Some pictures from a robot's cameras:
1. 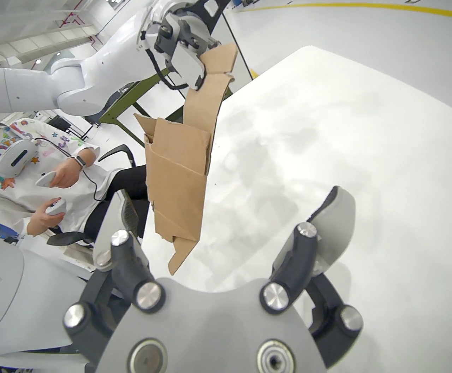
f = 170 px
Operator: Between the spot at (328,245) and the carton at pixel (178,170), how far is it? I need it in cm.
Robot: 14
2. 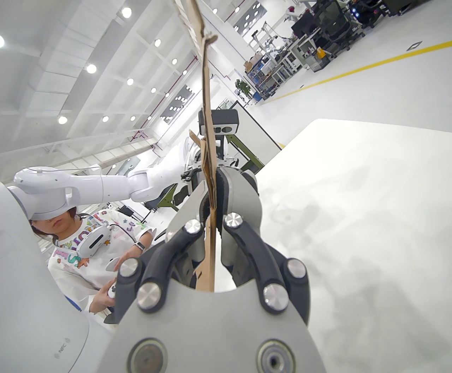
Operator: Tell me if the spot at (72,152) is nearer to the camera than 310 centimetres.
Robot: No.
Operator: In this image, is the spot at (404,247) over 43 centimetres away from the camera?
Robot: No.
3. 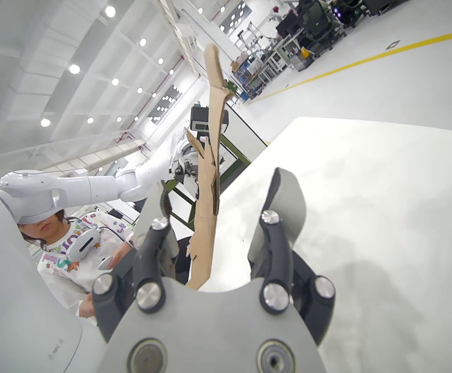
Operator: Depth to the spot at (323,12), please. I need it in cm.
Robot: 184
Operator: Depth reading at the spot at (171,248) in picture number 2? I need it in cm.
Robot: 7
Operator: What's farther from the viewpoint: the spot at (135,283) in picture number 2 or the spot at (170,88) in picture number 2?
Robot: spot at (170,88) in picture number 2
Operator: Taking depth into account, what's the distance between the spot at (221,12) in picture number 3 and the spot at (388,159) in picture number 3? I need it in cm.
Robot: 653
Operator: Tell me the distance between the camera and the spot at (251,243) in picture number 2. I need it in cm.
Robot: 7
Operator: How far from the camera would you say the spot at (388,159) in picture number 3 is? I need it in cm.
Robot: 24
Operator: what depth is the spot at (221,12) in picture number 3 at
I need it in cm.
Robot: 466
